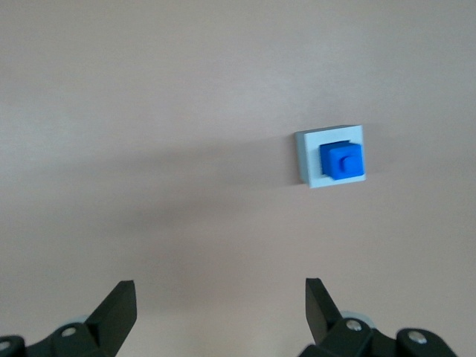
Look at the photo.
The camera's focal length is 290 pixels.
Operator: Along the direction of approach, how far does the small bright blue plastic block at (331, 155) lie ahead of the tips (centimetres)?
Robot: Close to 26.1 cm.
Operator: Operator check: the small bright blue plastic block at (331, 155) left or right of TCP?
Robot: Right, judging by the image.
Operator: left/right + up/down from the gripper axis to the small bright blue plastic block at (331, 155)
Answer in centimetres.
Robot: Move 13.6 cm right and 5.3 cm up.
